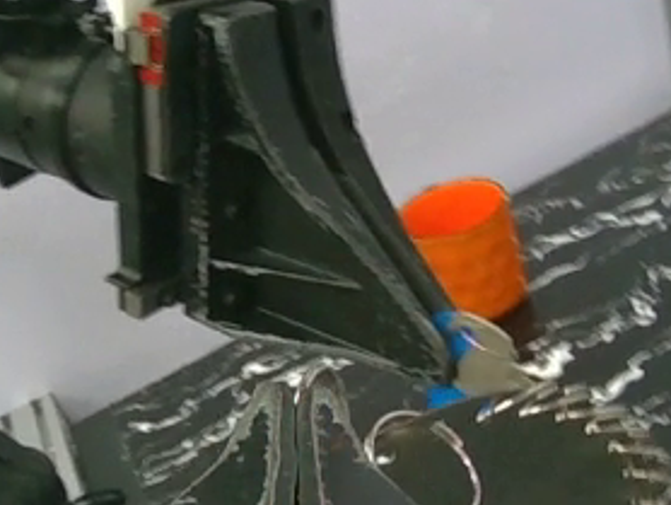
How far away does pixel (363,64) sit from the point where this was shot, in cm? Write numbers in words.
eighty-six centimetres

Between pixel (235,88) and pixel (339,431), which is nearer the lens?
pixel (339,431)

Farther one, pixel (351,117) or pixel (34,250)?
pixel (34,250)

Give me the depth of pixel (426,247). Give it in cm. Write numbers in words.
seventy centimetres

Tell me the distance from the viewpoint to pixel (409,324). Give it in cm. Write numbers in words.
twenty-seven centimetres

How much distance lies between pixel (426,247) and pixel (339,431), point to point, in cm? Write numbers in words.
fifty-eight centimetres

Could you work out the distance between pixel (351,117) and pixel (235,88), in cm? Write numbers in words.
five centimetres

